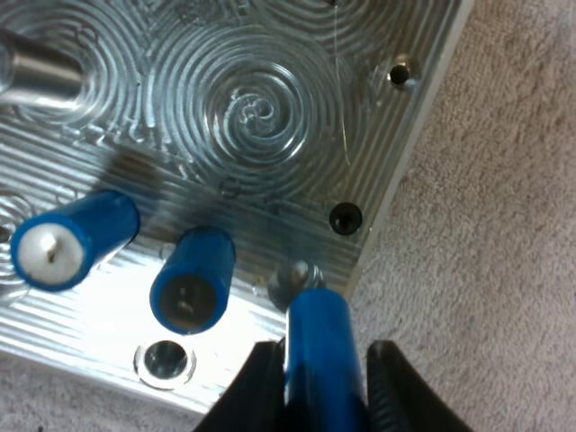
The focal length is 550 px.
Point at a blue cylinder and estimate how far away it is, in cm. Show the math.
Location: (191, 287)
Edges: (158, 273), (230, 287)
Apparent span = √((230 - 158)² + (287 - 273)²) = 73 px
Real span ≈ 1.7 cm
Distance = focal length × real span / apparent span = 550 × 1.7 / 73 = 12.8 cm
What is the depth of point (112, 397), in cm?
23.8
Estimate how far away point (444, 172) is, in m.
0.233
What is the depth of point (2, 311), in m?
0.171
